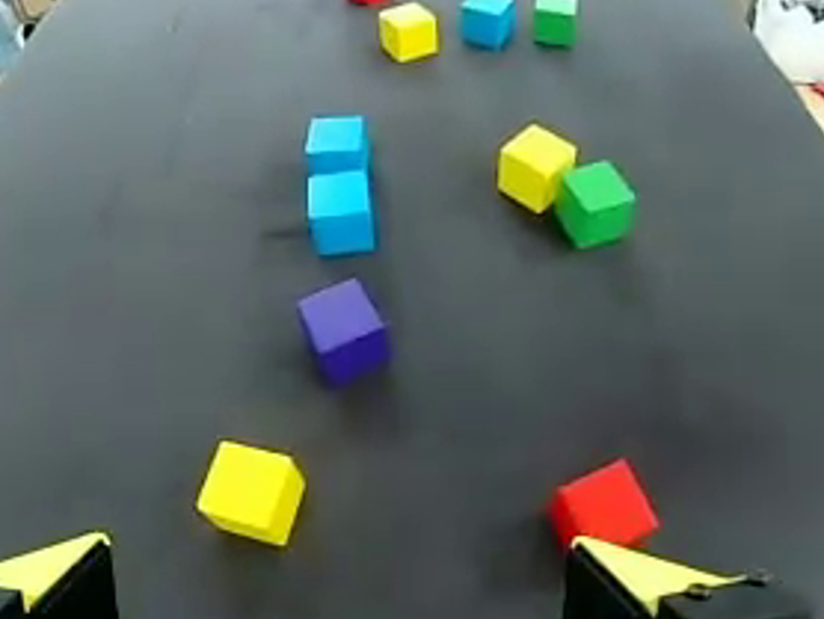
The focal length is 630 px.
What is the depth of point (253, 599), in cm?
23.3
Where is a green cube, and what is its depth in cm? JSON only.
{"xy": [594, 208], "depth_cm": 28.4}
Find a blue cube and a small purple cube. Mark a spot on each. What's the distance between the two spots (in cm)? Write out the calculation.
Blue cube: at (339, 193), depth ≈ 31.0 cm
Small purple cube: at (345, 327), depth ≈ 26.5 cm
Difference in the image plane ≈ 6.6 cm
Depth difference = 31.0 - 26.5 = 4.5 cm
Straight-line distance = sqrt(difference in the image plane^2 + depth difference^2) = sqrt(6.6^2 + 4.5^2) = 8.0 cm
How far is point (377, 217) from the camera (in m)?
0.34
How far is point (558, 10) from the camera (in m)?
0.39
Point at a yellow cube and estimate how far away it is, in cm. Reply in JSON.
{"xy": [535, 158], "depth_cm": 30.6}
